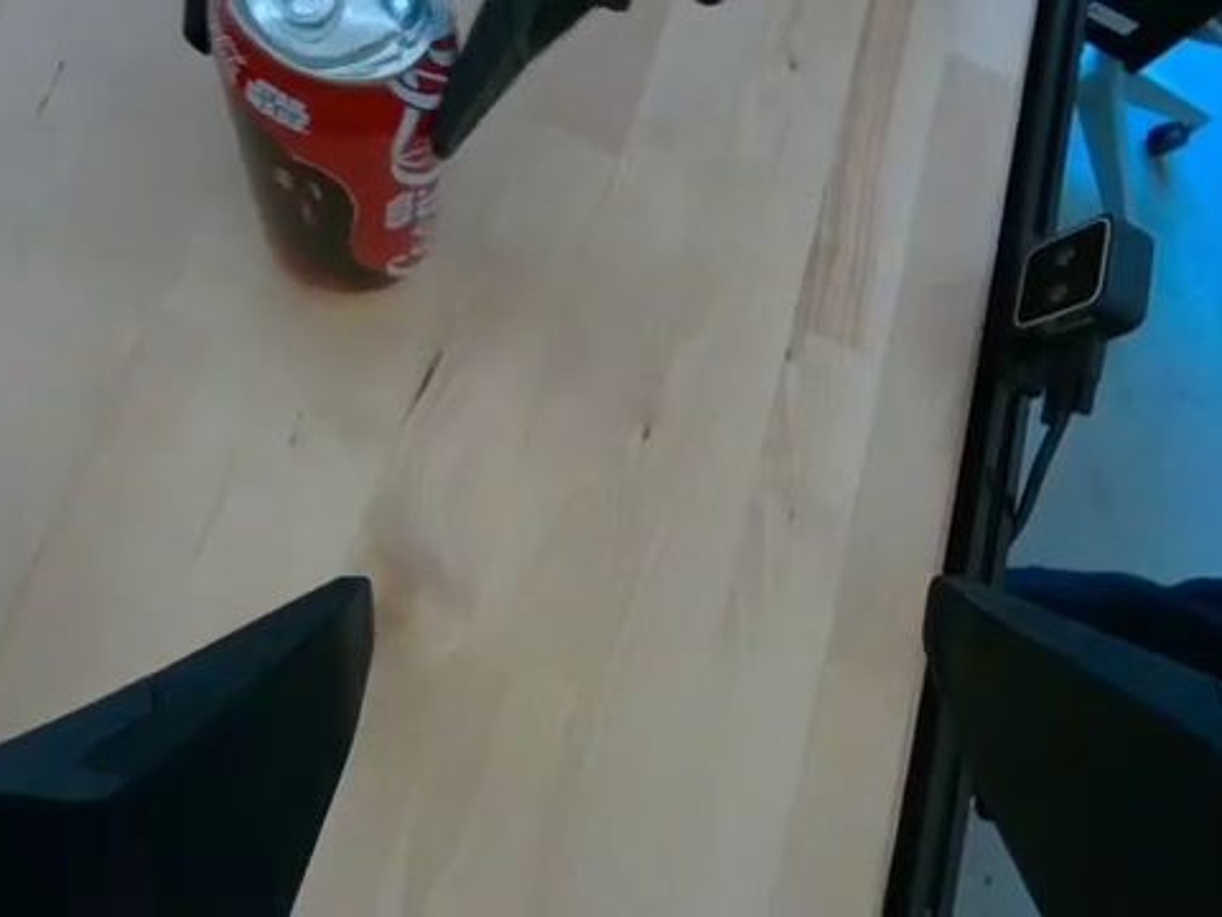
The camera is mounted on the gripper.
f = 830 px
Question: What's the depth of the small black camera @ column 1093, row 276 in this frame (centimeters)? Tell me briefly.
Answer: Roughly 33.9 centimetres.

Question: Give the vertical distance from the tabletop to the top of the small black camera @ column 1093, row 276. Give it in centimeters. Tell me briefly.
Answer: Its top is 5.7 centimetres up.

